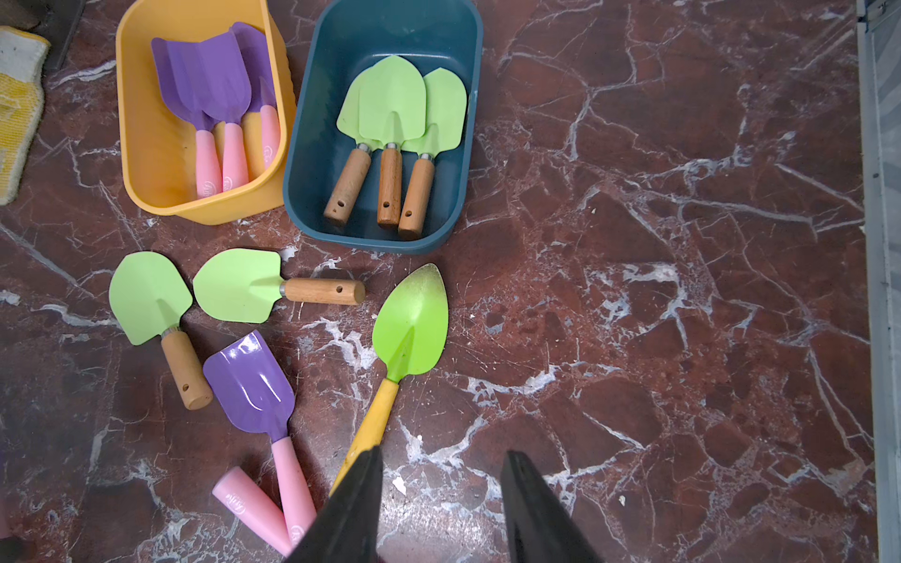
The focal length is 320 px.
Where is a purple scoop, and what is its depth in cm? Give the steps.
Pixel: (245, 376)
Edges: (227, 347), (282, 438)
Span in pixels = sqrt((282 - 227)**2 + (438 - 347)**2) = 106 px
Real span ~ 10.0 cm
Distance = focal length * real span / span in pixels = 320 * 10.0 / 106 = 30.2 cm
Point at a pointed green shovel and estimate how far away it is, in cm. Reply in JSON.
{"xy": [411, 323], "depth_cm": 31.9}
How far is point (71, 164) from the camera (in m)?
0.391
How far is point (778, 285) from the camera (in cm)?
30.0
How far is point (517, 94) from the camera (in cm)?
35.5
